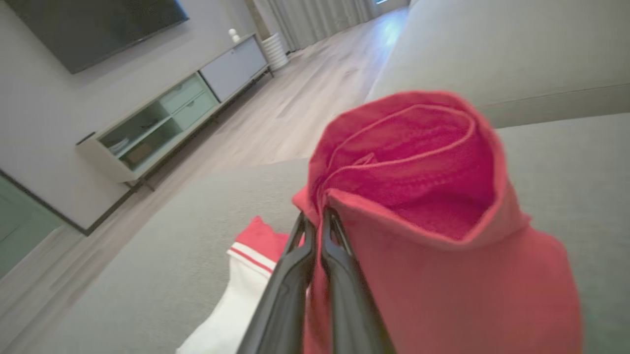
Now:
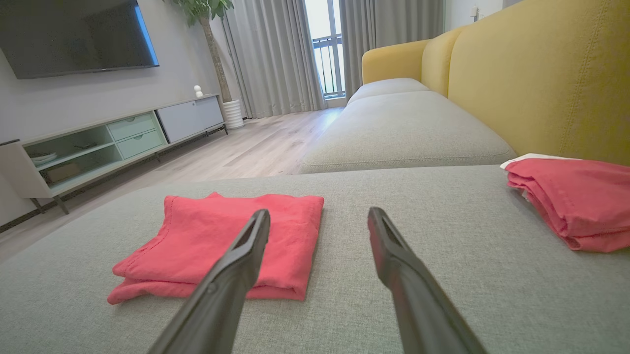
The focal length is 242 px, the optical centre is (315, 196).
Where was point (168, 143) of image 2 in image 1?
[220, 103]
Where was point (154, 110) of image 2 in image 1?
[197, 71]
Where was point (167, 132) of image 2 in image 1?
[216, 92]
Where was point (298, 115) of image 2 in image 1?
[346, 33]
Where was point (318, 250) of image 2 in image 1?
out of view
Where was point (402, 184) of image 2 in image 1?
[584, 181]
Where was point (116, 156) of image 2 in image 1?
[178, 128]
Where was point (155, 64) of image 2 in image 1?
[186, 17]
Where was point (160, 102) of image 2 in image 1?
[201, 59]
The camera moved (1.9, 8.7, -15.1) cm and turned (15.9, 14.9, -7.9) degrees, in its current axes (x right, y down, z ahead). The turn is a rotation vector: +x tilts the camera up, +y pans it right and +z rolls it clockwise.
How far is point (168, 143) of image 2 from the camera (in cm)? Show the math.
In image 1: (220, 103)
Lens distortion: small
Without the rotation = (220, 103) rotated by (-15.9, -14.9, 7.9) degrees = (159, 150)
Disparity in x = 159 - 168 = -9 px, too small to triangulate
Depth: about 224.6 cm
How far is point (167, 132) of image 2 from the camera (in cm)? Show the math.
In image 1: (216, 92)
Lens distortion: small
Without the rotation = (216, 92) rotated by (-15.9, -14.9, 7.9) degrees = (158, 139)
Disparity in x = 158 - 167 = -9 px, too small to triangulate
Depth: about 222.6 cm
